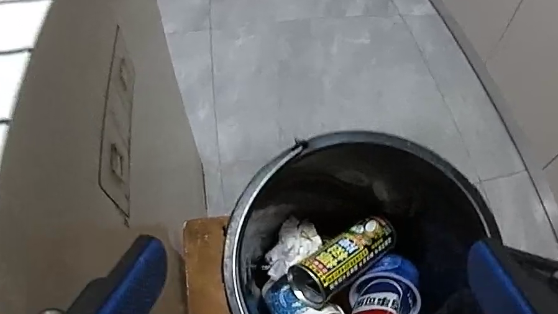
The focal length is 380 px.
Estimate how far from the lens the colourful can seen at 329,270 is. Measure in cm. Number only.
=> 37.3
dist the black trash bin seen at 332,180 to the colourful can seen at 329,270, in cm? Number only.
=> 9.4
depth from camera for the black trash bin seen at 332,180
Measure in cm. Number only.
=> 40.1
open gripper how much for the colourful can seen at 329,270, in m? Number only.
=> 0.048
